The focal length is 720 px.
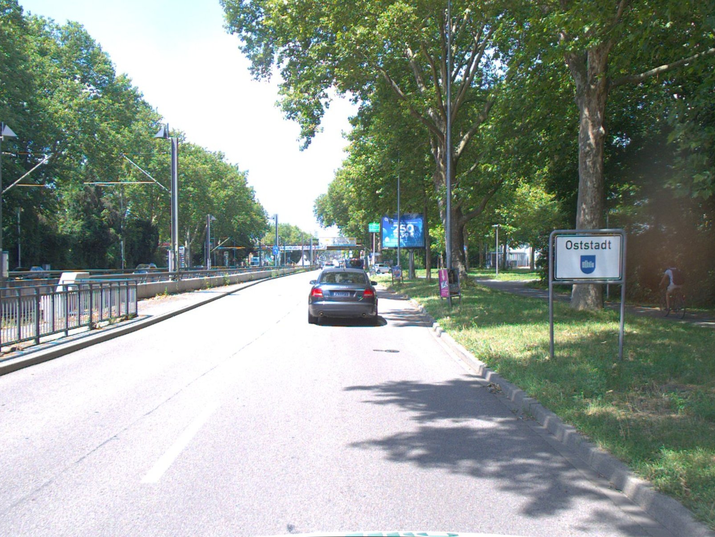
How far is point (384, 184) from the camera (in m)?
50.8

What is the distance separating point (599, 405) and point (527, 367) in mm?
2730

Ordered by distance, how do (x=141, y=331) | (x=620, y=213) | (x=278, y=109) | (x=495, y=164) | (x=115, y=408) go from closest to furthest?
(x=115, y=408)
(x=141, y=331)
(x=278, y=109)
(x=495, y=164)
(x=620, y=213)

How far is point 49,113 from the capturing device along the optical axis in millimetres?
54048

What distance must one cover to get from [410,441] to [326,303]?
1141cm

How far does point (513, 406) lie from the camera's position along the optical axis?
8.06 meters

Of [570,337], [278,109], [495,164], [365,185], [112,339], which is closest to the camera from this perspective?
[570,337]

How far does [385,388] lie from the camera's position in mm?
9197

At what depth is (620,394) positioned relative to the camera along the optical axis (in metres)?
7.70

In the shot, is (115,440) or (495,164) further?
(495,164)

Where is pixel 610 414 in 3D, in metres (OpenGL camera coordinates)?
(2.41, -1.32, -6.87)

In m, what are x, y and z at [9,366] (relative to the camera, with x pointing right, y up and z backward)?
(-4.90, -1.31, -10.20)

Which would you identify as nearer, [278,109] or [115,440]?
[115,440]

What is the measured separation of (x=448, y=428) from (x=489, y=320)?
10.7 meters

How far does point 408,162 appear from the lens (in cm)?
4790

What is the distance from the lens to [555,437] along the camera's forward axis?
666 cm

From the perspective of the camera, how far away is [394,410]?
25.8 feet

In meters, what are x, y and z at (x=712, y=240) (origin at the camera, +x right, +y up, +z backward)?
(15.20, 1.14, -30.75)

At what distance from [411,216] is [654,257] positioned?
2510 centimetres

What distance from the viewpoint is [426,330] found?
18.1 metres

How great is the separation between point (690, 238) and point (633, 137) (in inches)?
235

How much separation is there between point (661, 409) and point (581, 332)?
7.23m

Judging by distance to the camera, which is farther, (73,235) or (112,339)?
(73,235)
